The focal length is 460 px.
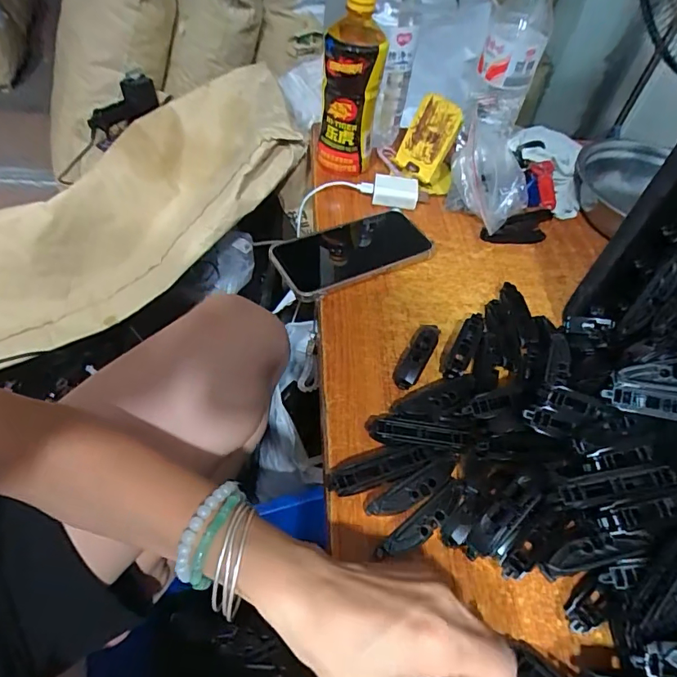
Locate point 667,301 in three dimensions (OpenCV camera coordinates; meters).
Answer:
(0.253, -0.028, 0.352)

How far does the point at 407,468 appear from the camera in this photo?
33.8 centimetres

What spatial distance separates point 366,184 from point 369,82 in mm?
109

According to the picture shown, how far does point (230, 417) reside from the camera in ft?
1.25

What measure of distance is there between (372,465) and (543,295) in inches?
11.32

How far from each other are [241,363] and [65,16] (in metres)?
1.32

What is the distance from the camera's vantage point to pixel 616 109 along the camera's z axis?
136.7 cm

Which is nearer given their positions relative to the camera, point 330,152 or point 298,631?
point 298,631

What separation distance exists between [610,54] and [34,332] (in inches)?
65.73

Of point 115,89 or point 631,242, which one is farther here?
point 115,89

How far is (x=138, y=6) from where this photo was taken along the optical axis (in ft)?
3.57

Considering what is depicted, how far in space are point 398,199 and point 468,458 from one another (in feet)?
1.06

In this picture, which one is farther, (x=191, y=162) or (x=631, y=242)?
(x=191, y=162)

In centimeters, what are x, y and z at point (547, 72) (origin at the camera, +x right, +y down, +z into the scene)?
(66.3, -84.3, 146.3)

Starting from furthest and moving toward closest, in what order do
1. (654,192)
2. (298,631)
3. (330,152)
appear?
(330,152)
(654,192)
(298,631)

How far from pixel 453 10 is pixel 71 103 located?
99.6 centimetres

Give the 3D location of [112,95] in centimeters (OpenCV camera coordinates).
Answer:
(-58.4, -62.9, 121.2)

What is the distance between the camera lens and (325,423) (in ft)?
1.23

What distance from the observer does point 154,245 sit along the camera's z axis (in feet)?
2.49

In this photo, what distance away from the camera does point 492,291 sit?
1.593ft

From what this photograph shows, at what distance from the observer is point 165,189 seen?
779mm

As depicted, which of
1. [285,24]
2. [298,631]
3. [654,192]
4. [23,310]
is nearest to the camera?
[298,631]

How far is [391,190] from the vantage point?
0.55 m
